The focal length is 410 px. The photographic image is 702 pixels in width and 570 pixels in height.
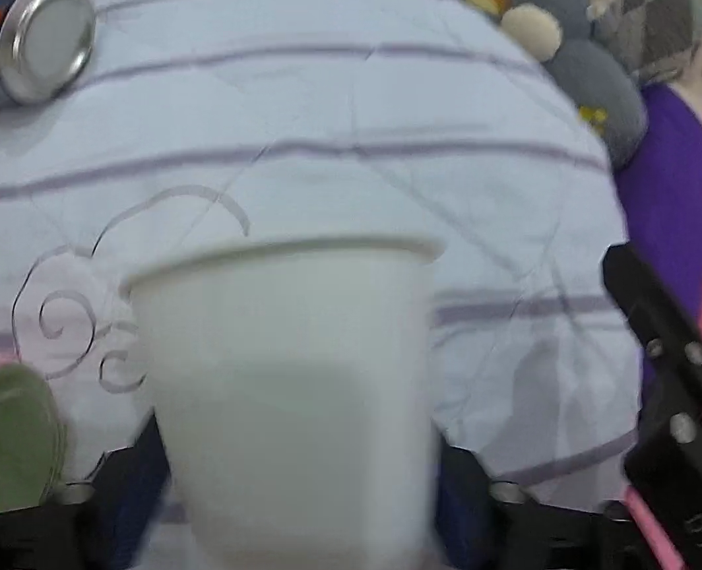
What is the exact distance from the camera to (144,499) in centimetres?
7.4

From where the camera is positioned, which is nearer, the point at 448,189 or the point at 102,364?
the point at 102,364

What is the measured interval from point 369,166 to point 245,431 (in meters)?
0.110

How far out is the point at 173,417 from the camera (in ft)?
0.243

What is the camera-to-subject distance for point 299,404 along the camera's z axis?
69 mm

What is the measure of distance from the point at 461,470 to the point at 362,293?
5.2cm

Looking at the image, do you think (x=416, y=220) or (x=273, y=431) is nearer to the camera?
(x=273, y=431)

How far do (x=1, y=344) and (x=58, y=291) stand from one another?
0.033m

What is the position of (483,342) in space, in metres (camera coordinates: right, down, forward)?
(0.046, 0.019, 0.134)

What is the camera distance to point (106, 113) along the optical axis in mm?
144

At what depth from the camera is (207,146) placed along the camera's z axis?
144 mm

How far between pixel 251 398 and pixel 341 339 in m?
0.019

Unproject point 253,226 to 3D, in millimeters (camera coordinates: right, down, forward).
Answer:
(-33, -20, 136)

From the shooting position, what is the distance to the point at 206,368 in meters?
0.068

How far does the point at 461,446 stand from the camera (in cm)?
12.2

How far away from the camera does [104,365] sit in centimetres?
11.5

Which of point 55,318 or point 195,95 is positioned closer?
point 55,318

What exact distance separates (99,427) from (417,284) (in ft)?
0.354

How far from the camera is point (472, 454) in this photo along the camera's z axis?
95mm

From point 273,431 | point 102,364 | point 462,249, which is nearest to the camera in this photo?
point 273,431

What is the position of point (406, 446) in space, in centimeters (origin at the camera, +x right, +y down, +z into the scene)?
(1.2, 3.3, 8.0)

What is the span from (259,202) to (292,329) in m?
0.083

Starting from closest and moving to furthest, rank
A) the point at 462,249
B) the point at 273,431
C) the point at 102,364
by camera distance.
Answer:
the point at 273,431
the point at 102,364
the point at 462,249
